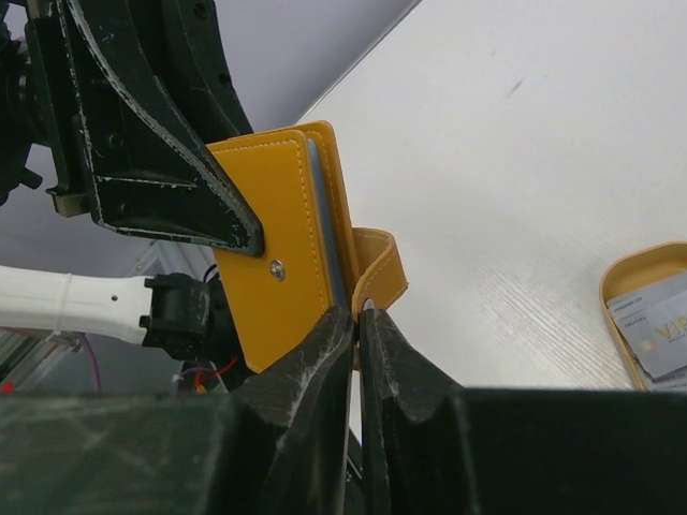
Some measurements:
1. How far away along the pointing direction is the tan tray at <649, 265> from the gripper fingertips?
17.8 centimeters
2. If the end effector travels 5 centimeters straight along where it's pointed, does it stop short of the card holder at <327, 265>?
no
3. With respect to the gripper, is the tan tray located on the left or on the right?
right
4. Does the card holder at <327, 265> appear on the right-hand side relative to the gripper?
no
